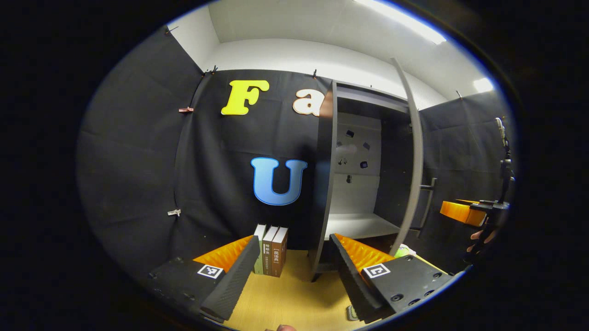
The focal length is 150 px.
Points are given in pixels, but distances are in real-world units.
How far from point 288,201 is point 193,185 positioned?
1.970ft

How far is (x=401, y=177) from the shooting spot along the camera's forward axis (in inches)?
21.90

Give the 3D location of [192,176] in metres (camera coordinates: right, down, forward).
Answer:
(-0.612, 0.058, 0.742)

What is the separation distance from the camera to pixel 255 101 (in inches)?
33.05

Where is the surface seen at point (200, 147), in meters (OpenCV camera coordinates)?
(-0.554, -0.137, 0.754)

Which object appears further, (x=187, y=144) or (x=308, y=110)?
(x=308, y=110)

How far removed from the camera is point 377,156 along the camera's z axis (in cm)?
76.9

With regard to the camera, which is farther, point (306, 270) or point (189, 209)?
point (189, 209)

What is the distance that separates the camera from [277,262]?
1.689 feet

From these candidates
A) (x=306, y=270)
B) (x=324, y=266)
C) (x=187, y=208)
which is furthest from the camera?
(x=187, y=208)

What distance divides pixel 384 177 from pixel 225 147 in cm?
94.5

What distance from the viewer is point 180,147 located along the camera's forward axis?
2.290 feet

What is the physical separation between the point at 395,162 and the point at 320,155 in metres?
0.396

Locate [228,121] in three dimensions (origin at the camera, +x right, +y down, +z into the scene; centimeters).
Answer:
(-40.2, -32.7, 81.3)

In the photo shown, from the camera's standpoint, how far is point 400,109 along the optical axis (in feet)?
1.634

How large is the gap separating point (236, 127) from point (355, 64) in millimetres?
1188

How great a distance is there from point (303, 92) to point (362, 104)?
1.665ft

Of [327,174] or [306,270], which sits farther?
[306,270]

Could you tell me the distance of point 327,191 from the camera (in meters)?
0.460

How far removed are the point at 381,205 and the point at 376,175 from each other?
20.1cm

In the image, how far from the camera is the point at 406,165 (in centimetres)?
52.4

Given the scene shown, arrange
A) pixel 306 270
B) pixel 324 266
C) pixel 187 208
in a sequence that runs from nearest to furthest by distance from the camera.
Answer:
pixel 324 266 → pixel 306 270 → pixel 187 208

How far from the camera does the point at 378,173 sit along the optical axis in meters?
0.767
